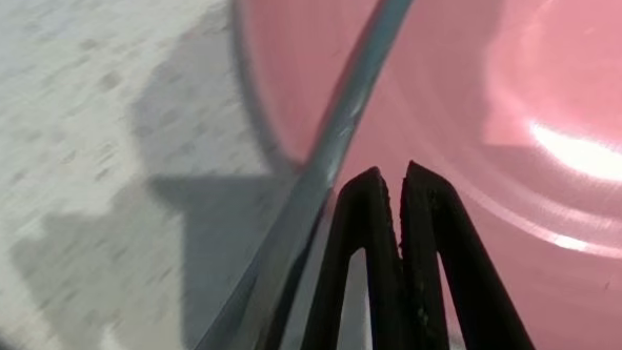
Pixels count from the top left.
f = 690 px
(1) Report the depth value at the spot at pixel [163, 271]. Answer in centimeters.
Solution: 17.9 centimeters.
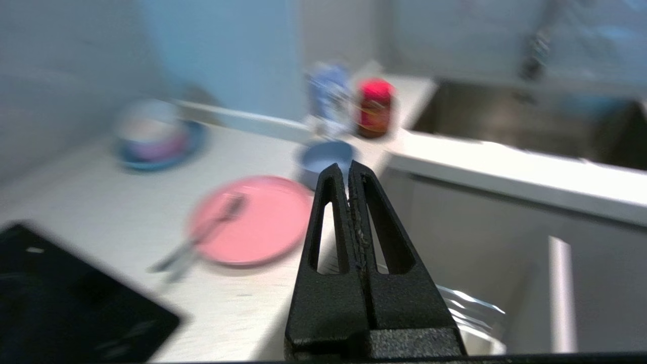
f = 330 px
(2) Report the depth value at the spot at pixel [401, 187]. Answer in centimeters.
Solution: 76.1 centimeters.
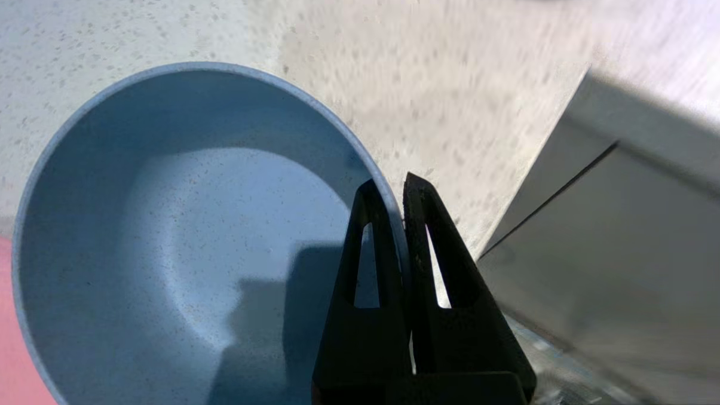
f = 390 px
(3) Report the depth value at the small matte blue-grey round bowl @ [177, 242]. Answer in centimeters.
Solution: 16.4 centimeters.
